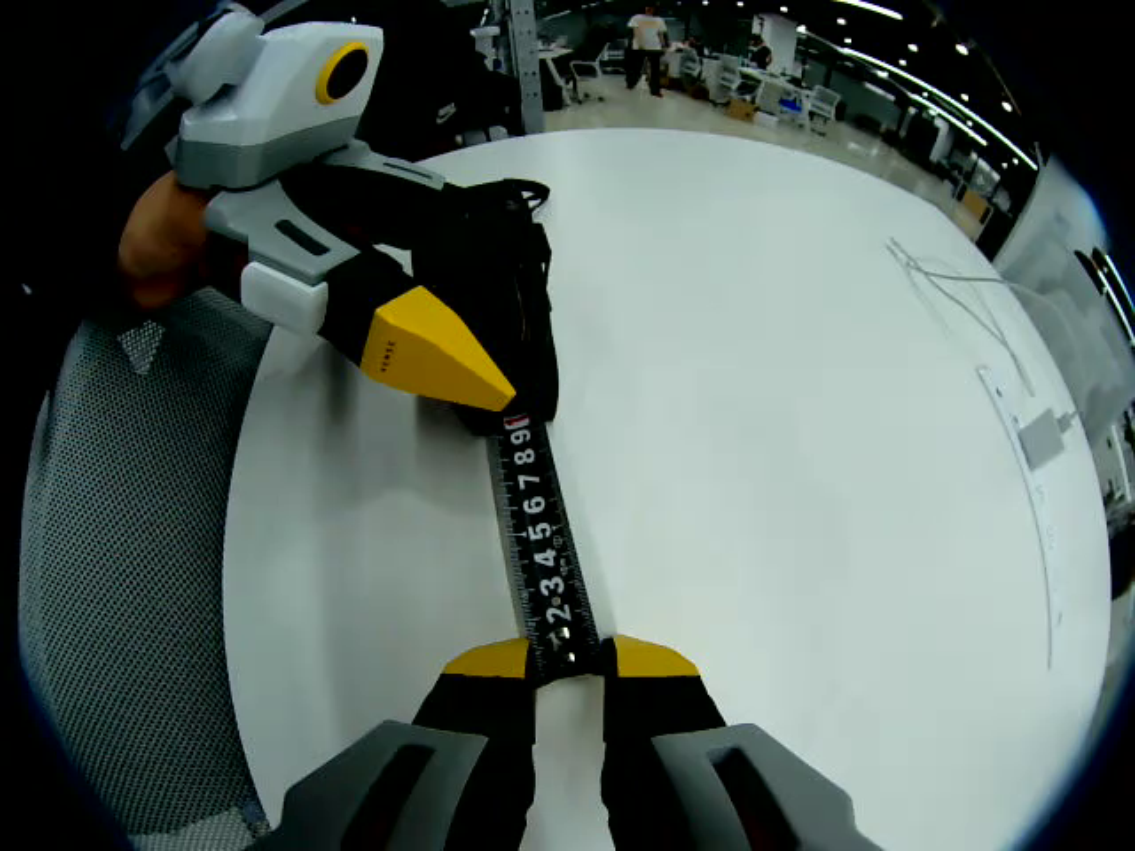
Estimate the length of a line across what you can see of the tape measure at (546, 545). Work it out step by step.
Actual span ≈ 2.2 cm
Opposite edges: (507, 555), (572, 539)
Span in the image = √((572 − 507)² + (555 − 539)²) = 67 px
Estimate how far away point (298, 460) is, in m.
0.159
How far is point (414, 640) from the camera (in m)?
0.122
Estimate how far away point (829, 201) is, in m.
0.269
